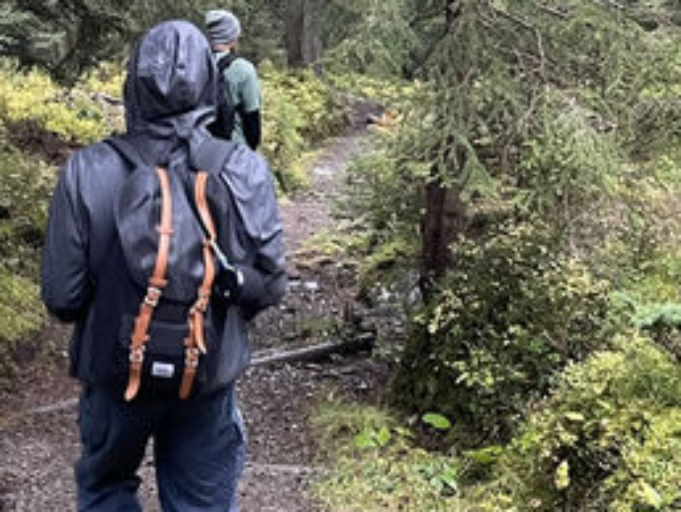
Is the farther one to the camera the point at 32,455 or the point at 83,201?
the point at 32,455

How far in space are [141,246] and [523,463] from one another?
109 inches

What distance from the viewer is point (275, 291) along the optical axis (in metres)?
4.24

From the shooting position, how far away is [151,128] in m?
4.11

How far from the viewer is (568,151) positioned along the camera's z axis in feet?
20.6

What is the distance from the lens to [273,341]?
9322 mm

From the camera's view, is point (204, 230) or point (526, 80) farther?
point (526, 80)

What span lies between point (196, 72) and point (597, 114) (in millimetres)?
3054

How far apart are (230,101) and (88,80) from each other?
37.6ft

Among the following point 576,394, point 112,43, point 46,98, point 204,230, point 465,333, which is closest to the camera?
point 204,230

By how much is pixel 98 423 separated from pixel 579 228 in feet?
12.7

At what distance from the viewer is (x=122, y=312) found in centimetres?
405

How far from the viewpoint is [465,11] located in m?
6.66

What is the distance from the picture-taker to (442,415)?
23.1 feet

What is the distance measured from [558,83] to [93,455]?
3579mm

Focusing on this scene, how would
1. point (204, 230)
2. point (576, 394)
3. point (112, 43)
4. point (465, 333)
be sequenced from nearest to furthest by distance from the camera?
point (204, 230)
point (576, 394)
point (465, 333)
point (112, 43)

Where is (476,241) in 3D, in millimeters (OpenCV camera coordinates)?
(850, -91, 7462)

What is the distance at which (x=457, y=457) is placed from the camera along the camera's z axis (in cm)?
661

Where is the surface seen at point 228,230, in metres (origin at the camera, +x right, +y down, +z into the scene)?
(-0.38, -0.09, 4.11)

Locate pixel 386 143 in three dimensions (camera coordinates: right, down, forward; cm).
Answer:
(28, -69, 732)

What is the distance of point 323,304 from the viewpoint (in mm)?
10456

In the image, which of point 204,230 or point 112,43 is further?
point 112,43

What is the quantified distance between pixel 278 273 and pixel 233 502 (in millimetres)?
899
